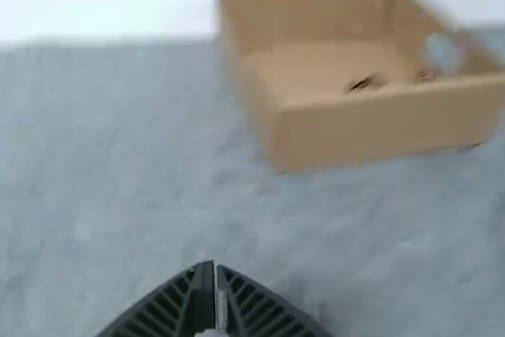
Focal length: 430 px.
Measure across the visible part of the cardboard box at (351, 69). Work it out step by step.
True span ~ 20.9 cm
Opposite edges: (235, 82), (494, 55)
Span in pixels = sqrt((494 - 235)**2 + (82 - 55)**2) = 260 px
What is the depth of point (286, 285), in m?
0.25
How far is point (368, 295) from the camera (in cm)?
24.9
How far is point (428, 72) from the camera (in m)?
0.41
